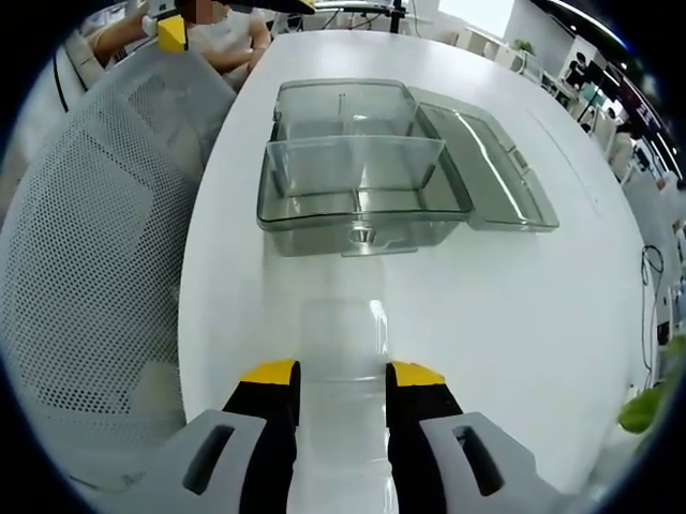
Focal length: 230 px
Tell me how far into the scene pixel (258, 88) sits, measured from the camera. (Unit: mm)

241 millimetres.

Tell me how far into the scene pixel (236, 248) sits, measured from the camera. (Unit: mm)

147 millimetres.

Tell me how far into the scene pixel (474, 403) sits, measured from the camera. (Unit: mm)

111 millimetres.

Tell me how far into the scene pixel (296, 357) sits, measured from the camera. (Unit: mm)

123 millimetres.

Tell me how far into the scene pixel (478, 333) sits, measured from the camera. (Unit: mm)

129 millimetres.

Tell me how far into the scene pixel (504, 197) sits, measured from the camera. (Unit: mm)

137 millimetres.

